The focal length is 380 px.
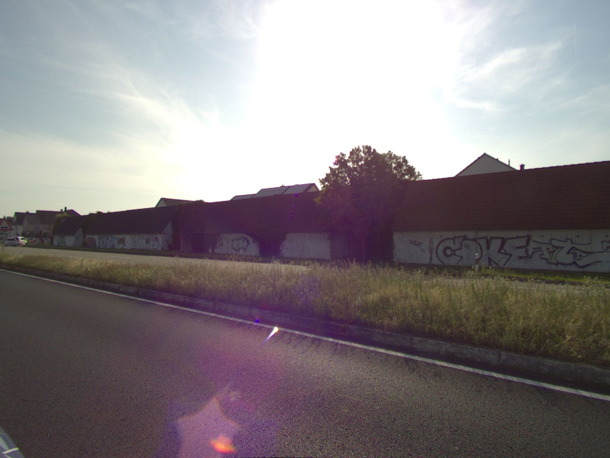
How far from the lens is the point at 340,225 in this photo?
30.6 m

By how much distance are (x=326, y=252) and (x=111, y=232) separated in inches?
1771

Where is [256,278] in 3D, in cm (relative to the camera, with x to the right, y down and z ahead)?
(-112, 110, 863)

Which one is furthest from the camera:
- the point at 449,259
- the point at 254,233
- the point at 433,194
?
the point at 254,233

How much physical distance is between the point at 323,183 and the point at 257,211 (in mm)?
12150

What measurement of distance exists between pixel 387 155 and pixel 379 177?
605 cm

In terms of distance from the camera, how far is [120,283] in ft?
33.4

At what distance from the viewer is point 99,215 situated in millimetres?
71316

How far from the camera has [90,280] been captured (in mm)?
11479

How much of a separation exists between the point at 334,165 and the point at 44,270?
75.0ft

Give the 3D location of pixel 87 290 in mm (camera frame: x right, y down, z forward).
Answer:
(-6036, 1644, 10200)

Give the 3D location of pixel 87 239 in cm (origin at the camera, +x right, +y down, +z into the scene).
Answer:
(-4042, 197, 6844)

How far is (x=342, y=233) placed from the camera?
30.8 meters

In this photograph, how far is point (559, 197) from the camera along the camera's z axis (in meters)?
24.4

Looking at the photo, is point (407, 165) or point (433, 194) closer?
point (433, 194)

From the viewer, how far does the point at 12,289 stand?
1047cm

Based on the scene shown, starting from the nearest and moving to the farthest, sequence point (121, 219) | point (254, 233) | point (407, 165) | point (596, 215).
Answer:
point (596, 215) → point (407, 165) → point (254, 233) → point (121, 219)

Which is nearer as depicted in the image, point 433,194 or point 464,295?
point 464,295

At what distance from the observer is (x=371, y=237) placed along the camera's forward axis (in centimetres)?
3403

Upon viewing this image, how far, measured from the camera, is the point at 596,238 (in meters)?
22.2

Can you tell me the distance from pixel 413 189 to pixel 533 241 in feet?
32.5

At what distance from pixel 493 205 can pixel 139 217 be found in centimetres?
5202

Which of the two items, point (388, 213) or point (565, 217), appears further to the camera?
point (388, 213)
